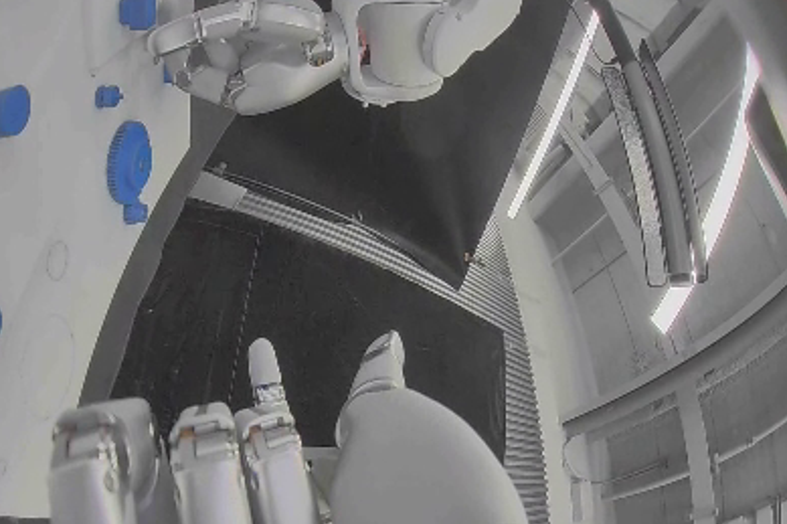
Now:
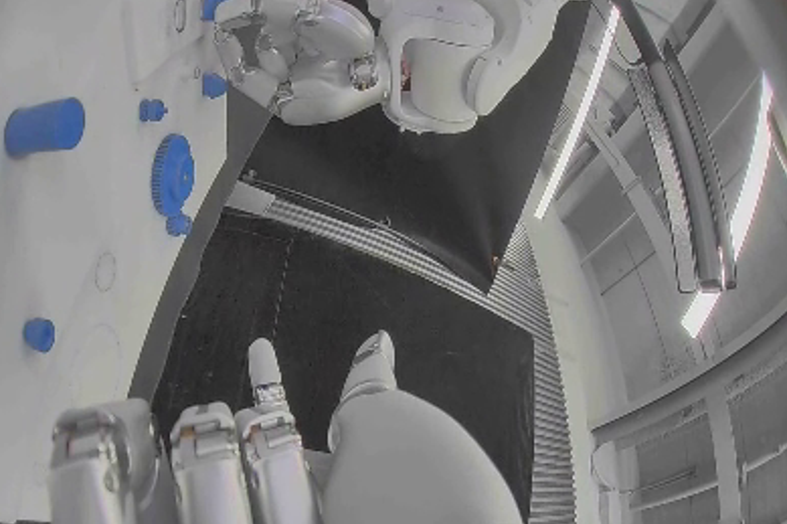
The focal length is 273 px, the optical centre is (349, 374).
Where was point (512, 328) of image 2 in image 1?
[483, 324]
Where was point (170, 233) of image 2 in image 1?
[127, 222]
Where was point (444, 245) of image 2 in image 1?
[415, 241]
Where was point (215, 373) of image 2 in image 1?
[182, 369]
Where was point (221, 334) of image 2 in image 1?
[188, 330]
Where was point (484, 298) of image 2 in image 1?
[455, 294]
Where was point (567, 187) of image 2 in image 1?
[540, 187]
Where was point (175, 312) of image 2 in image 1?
[133, 304]
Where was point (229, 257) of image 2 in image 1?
[197, 251]
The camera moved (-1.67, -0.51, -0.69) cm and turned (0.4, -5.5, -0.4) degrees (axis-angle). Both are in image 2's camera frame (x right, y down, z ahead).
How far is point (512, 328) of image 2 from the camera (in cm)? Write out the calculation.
Same point in image 1: (483, 324)
Lens distortion: too large to triangulate
Estimated depth: about 116.9 cm
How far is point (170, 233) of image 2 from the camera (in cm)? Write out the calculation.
Same point in image 1: (127, 222)
Lens distortion: too large to triangulate
Estimated depth: about 22.8 cm
